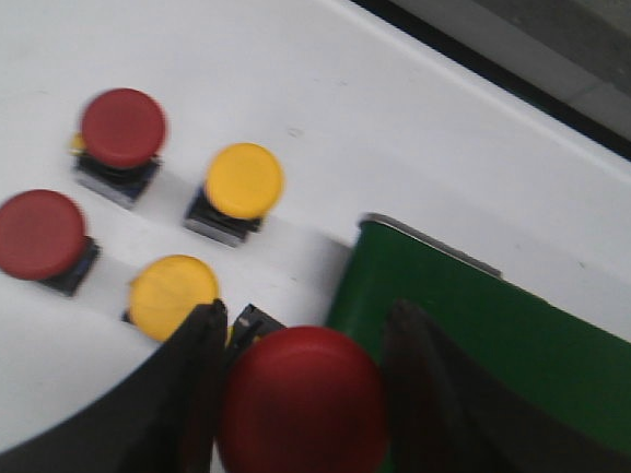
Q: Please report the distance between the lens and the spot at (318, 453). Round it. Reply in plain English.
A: 0.11 metres.
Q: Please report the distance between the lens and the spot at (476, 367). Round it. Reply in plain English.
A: 0.09 metres.
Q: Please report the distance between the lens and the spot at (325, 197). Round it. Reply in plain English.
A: 0.35 metres.
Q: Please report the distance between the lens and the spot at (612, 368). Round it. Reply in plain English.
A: 0.30 metres.
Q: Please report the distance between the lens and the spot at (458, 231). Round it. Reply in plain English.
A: 0.37 metres.
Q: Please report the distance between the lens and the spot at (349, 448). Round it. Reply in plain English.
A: 0.11 metres.
